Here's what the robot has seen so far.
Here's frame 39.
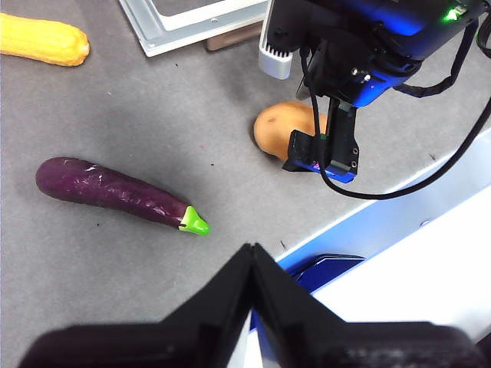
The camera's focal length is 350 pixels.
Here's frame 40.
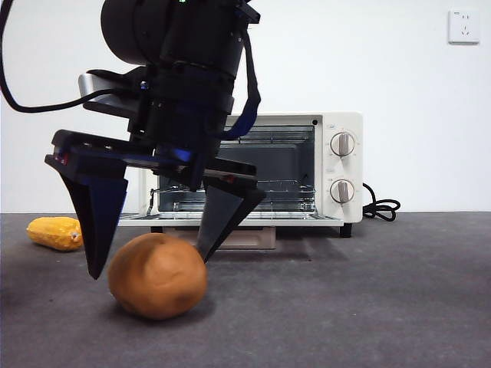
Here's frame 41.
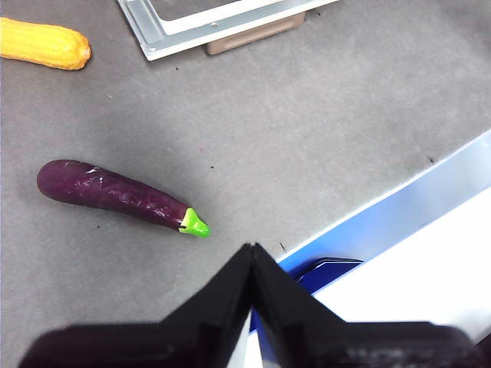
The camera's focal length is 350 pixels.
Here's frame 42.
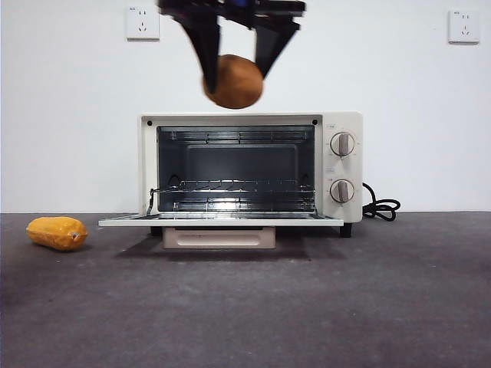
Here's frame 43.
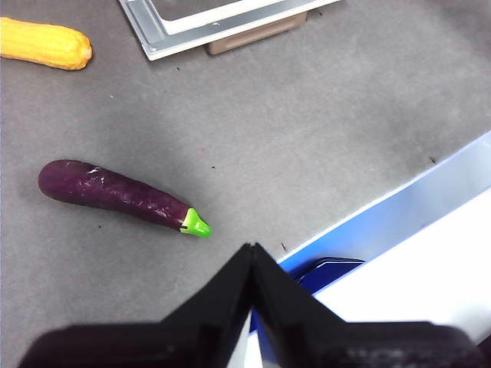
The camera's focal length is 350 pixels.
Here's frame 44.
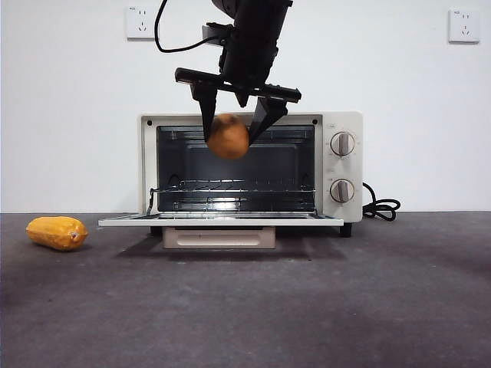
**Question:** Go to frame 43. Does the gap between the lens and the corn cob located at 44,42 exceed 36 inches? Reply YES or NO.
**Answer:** NO

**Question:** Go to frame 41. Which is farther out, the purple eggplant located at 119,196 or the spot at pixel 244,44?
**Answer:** the spot at pixel 244,44

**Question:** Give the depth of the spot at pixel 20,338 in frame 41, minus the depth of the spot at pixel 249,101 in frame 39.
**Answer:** -4 inches

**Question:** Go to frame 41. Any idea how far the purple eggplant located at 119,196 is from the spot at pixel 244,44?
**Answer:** 10 inches

